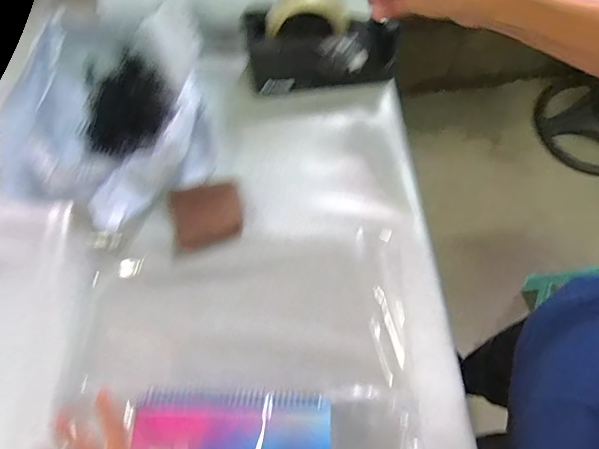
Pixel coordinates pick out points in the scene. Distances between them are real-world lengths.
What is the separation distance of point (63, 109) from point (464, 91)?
54.67 inches

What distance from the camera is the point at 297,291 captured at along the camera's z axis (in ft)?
1.639

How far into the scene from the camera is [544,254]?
1.436 meters

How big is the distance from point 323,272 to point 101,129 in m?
0.382

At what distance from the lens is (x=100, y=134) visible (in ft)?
1.922

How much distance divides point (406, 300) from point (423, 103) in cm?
124.9

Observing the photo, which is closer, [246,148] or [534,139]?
[246,148]

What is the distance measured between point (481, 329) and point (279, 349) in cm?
106.7

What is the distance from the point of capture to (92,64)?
58.3 cm

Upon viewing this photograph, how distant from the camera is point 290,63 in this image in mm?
546

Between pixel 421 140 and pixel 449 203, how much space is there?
0.263 meters

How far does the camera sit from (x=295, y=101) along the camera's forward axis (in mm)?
578

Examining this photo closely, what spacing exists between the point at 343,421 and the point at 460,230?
1200 mm

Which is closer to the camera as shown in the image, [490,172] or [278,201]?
[278,201]

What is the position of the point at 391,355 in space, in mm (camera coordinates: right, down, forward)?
(104, 147, 445)

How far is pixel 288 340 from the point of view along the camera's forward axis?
0.473 m

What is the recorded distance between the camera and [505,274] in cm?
141.6

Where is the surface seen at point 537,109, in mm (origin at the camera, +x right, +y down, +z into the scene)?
(886, -430, 1468)

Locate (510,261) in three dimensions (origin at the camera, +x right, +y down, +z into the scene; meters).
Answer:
(0.772, 0.134, 1.436)

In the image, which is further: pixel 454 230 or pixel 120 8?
pixel 454 230

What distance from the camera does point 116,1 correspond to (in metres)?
0.566
